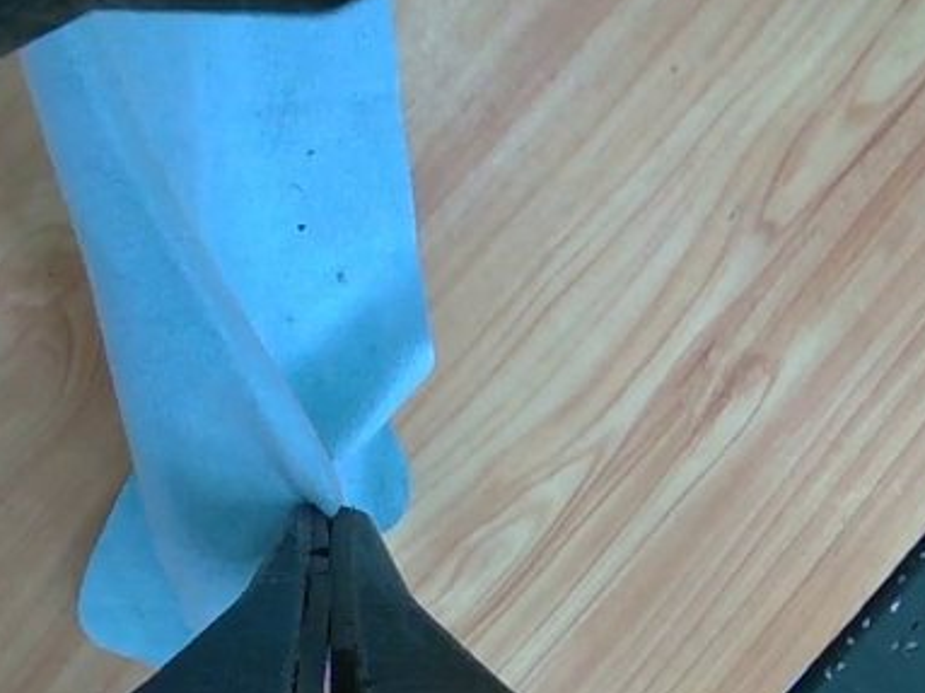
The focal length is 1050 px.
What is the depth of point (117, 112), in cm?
14.2
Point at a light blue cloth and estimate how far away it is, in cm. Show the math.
Pixel: (223, 119)
Endpoints: (105, 340), (425, 307)
Size in pixels = √((425 − 105)² + (340 − 307)²) = 322 px
Actual size ≈ 5.0 cm
Distance = focal length × actual size / size in pixels = 1050 × 5.0 / 322 = 16.3 cm
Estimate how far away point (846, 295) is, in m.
0.187
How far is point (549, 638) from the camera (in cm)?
19.4
